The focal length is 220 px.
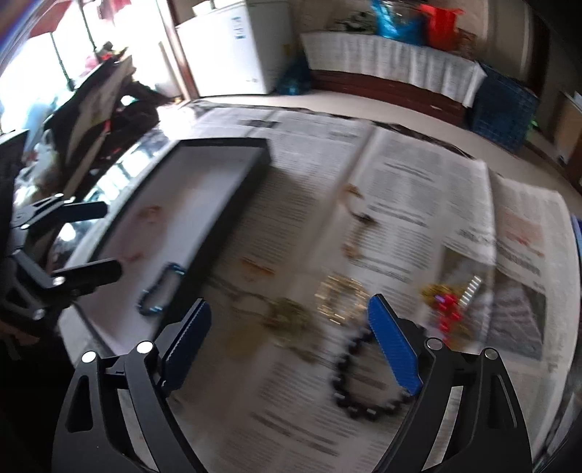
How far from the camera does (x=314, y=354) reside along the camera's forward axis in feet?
0.526

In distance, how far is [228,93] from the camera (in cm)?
157.6

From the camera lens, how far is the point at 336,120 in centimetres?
33.4

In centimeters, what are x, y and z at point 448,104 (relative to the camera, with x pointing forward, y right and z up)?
(95.2, 99.3, 85.9)

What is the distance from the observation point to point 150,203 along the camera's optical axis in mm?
283

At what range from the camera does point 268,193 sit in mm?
260

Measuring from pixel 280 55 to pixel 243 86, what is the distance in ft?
1.323

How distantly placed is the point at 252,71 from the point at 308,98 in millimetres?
474

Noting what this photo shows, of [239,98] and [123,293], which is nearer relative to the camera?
[123,293]

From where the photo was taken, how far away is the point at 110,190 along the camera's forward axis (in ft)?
1.151

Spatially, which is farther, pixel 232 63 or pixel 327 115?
pixel 232 63

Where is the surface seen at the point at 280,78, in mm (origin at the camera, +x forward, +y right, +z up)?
(1455, -87, 1303)

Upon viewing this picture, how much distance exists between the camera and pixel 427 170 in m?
0.249

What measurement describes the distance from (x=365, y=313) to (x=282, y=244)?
0.333ft

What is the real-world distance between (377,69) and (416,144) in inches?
50.73

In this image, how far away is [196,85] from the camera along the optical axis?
1603 mm

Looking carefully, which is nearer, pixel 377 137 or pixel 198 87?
pixel 377 137
